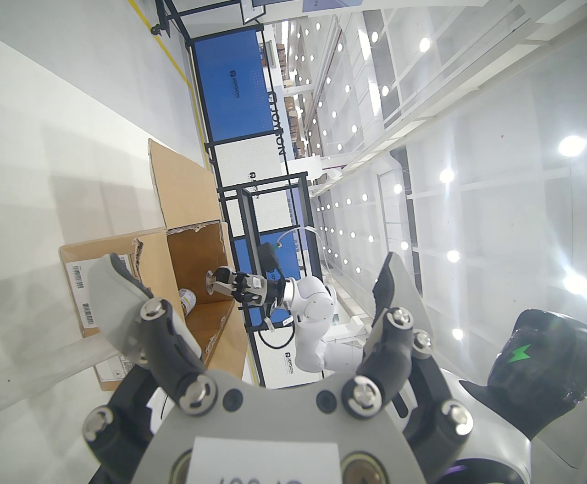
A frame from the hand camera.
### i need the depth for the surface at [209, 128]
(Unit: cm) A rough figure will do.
324 centimetres, roughly.

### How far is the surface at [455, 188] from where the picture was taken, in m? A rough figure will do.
It's 4.01 metres away.

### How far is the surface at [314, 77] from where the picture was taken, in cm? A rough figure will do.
It's 577 centimetres away.

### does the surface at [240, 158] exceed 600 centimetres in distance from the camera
No

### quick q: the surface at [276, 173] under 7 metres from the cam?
Yes

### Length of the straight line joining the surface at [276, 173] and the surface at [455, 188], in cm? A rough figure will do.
Close to 346 centimetres.

